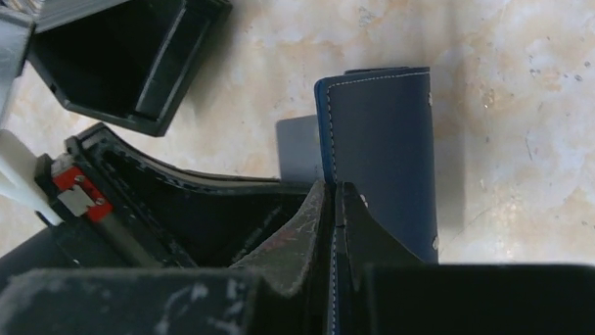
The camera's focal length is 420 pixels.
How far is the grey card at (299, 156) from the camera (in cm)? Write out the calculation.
Actual size: about 3.2 cm
Edge pixels: (295, 117), (302, 181)
Apparent size = sqrt((302 - 295)^2 + (181 - 117)^2) = 64 px
Distance from the camera = focal length * actual size / apparent size = 420 * 3.2 / 64 = 21.0 cm
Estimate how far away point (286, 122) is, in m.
0.211
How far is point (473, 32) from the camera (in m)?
0.230
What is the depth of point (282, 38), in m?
0.289
